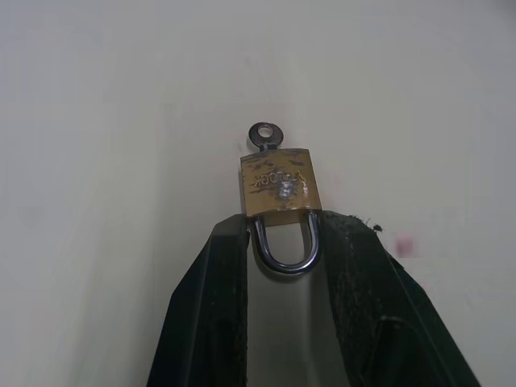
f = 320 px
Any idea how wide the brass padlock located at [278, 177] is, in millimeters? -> Around 22 millimeters across.
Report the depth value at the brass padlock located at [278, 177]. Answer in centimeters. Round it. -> Its depth is about 10 centimeters.
